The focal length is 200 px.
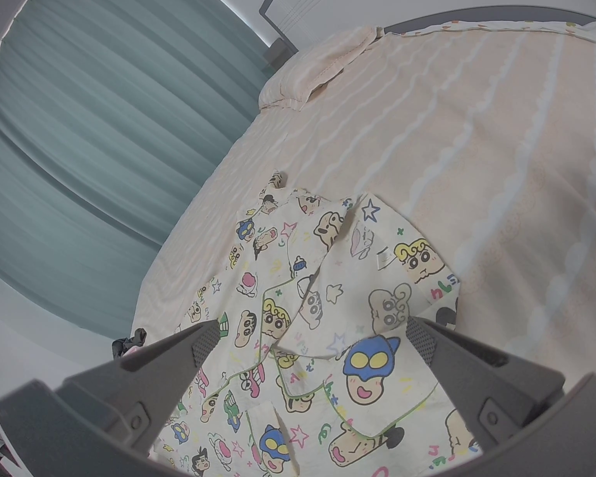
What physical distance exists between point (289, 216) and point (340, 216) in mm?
90

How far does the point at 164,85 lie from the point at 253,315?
1.556m

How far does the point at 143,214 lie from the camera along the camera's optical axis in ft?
4.445

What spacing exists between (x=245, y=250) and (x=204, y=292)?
140 mm

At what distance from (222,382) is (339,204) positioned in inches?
11.39

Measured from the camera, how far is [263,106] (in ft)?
3.276

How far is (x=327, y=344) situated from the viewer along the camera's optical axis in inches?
7.10

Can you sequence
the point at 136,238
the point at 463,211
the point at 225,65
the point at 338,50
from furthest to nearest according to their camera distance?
1. the point at 136,238
2. the point at 225,65
3. the point at 338,50
4. the point at 463,211

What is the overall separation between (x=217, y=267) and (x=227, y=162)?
0.729m

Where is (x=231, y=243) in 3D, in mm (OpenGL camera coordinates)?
(-145, -13, -426)

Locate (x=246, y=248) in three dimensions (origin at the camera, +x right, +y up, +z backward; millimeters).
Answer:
(-94, -19, -359)

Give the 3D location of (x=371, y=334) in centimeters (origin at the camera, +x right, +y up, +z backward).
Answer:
(5.6, -7.5, -14.3)

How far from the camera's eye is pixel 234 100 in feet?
4.029

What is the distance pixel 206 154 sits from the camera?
52.66 inches

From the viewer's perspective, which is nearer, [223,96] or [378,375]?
[378,375]

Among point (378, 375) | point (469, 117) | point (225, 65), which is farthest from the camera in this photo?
point (225, 65)

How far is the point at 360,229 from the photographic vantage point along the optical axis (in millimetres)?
212

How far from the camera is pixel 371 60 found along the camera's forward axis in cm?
42.2

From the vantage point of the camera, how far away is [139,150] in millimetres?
1118

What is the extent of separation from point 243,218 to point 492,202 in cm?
40.3

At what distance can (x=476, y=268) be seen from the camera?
0.121 meters

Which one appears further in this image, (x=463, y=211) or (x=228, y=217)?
(x=228, y=217)

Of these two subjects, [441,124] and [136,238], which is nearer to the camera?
[441,124]
